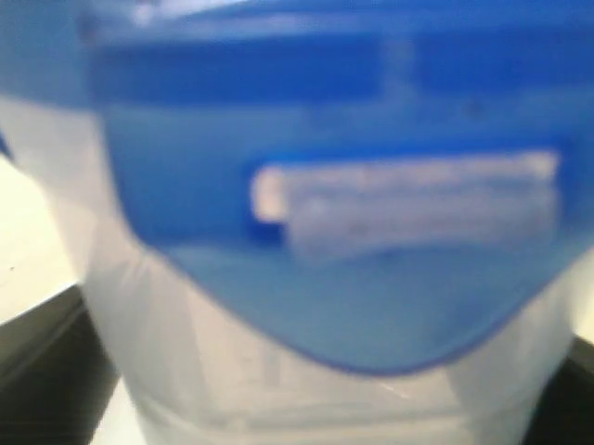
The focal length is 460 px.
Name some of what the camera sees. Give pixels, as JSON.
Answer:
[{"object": "blurred lid", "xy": [352, 185]}]

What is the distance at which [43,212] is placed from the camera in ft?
1.132

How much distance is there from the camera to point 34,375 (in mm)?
76

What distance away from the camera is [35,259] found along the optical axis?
295 mm

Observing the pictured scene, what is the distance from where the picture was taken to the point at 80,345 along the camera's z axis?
0.090 metres

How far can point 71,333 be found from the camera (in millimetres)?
87

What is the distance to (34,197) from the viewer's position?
1.200ft

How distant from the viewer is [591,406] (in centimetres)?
7.3
